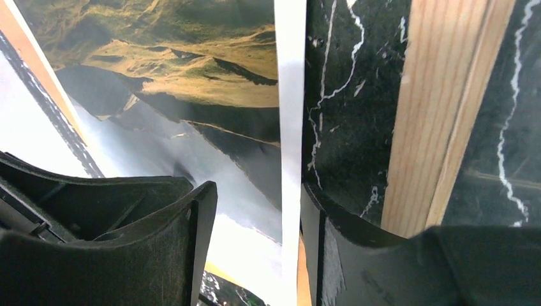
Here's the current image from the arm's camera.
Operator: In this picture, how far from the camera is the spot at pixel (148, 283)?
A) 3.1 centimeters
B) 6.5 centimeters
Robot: B) 6.5 centimeters
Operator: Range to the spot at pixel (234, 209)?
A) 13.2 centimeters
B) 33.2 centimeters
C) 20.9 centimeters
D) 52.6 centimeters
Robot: C) 20.9 centimeters
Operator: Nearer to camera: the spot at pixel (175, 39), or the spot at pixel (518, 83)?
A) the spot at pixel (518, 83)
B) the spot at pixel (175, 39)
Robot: A) the spot at pixel (518, 83)
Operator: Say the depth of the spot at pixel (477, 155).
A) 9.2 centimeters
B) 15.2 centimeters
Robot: A) 9.2 centimeters
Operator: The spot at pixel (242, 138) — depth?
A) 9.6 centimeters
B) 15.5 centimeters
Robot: B) 15.5 centimeters
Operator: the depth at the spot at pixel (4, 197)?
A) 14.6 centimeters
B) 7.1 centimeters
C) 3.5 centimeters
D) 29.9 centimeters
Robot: A) 14.6 centimeters
